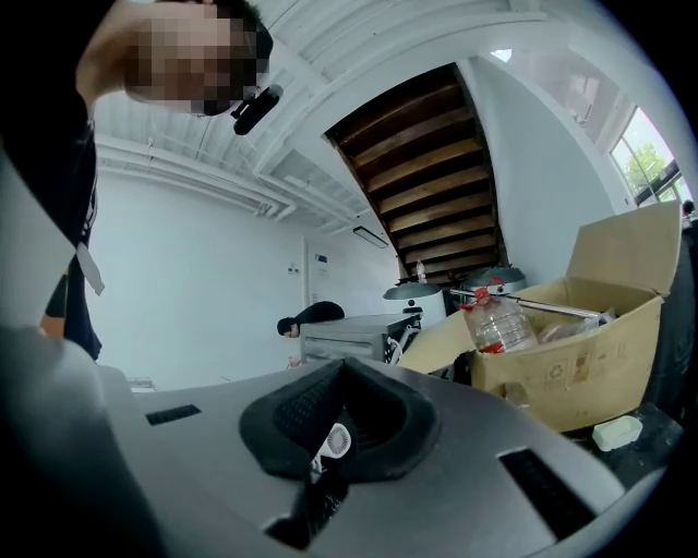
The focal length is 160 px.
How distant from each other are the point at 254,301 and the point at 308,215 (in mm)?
1620

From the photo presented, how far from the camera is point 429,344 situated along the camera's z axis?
1.705ft

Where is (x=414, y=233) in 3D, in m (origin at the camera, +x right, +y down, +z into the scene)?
(0.806, -0.525, 1.918)

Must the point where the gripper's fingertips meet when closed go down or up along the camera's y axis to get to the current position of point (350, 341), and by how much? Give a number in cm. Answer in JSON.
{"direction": "down", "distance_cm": 21.9}

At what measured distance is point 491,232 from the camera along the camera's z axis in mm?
1534

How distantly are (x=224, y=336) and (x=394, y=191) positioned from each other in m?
2.393

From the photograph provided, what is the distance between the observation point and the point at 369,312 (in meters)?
3.330

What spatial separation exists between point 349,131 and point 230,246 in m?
1.782

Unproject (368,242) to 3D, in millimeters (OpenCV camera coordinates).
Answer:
(428, -783, 3751)

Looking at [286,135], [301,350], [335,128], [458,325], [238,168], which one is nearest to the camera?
[458,325]

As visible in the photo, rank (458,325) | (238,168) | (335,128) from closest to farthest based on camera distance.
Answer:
1. (458,325)
2. (335,128)
3. (238,168)

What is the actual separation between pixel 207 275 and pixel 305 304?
1.311 metres

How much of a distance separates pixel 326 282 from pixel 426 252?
158.5 cm

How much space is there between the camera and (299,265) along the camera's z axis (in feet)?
7.770

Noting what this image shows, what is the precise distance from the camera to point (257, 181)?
163.1 centimetres

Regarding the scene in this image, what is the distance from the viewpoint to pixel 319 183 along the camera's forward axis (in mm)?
2003

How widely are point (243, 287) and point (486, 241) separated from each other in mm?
2899

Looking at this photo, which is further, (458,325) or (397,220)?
(397,220)

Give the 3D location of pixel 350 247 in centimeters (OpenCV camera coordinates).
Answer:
(2.1, -57.0, 327.1)

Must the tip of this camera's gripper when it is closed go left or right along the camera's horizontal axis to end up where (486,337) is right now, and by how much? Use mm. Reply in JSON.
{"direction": "right", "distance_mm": 516}

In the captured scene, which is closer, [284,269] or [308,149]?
[308,149]

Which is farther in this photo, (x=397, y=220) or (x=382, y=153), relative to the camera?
(x=397, y=220)

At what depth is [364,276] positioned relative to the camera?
3.426 meters

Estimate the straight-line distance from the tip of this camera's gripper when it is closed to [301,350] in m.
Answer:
0.855

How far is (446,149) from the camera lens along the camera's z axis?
108.9 centimetres

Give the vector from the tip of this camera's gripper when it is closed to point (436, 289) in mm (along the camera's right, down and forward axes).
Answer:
(705, 52, 1119)

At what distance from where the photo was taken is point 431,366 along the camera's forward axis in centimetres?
35.3
